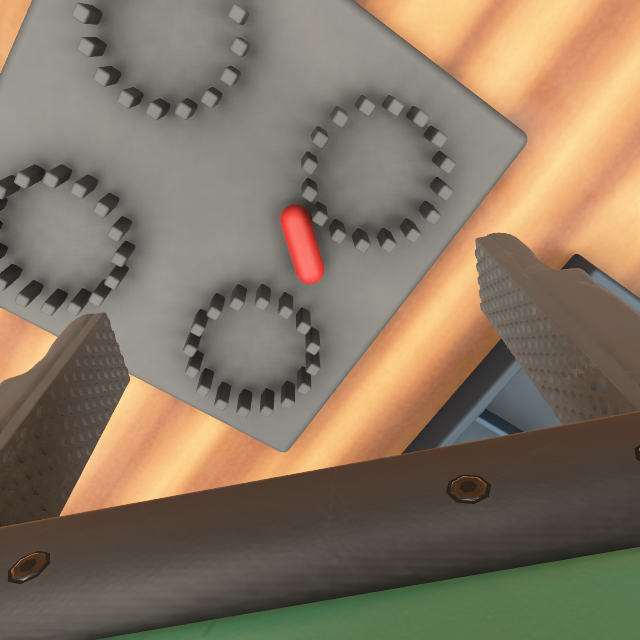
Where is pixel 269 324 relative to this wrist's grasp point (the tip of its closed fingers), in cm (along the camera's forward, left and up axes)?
(8.2, 1.5, -0.5)

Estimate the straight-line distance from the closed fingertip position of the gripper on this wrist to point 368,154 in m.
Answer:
0.086

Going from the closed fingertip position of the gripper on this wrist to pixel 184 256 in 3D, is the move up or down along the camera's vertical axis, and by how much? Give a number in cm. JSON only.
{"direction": "up", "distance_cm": 2.4}

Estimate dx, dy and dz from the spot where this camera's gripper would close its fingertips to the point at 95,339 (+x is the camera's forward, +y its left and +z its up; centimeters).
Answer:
(-1.3, 5.6, -0.8)

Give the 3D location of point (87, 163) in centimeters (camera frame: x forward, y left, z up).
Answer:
(23.6, 8.9, 6.0)

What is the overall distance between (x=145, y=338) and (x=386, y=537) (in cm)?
22.1

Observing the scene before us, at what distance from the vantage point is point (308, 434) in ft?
0.990

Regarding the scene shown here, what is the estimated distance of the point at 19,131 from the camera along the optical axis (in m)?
0.230

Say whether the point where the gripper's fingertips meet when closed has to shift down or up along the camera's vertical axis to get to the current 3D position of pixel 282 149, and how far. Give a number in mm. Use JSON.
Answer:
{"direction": "up", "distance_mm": 63}

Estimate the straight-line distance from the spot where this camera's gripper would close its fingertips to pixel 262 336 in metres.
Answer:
0.087

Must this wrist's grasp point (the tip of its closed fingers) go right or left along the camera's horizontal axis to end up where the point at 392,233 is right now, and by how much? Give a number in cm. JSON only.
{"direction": "right", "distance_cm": 3.7}

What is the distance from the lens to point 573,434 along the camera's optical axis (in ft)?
0.237

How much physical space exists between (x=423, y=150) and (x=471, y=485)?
0.193 meters

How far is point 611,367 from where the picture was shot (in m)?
0.103

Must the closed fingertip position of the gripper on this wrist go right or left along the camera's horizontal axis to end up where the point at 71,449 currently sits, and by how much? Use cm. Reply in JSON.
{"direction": "left", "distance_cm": 5.2}

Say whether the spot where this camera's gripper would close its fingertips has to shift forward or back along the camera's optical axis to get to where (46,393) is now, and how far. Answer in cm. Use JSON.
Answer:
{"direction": "back", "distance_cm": 4.5}

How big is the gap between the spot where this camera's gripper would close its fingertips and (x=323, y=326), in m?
0.084

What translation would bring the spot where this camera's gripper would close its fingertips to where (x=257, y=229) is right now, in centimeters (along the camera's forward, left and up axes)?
(6.4, 1.8, 3.4)

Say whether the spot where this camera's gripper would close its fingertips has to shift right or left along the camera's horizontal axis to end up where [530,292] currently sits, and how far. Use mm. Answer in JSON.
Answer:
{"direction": "right", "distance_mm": 54}

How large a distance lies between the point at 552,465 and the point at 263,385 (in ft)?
0.717
